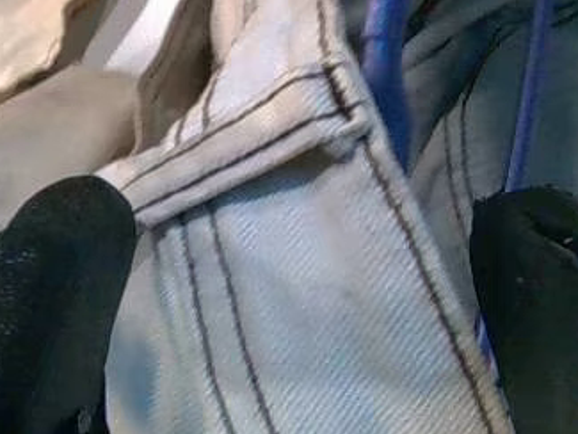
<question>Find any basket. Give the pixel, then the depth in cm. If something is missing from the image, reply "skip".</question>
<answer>skip</answer>
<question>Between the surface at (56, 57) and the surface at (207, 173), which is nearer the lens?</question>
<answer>The surface at (207, 173) sits closer.</answer>
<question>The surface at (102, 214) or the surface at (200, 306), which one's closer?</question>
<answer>It looks like the surface at (102, 214) is nearer.</answer>
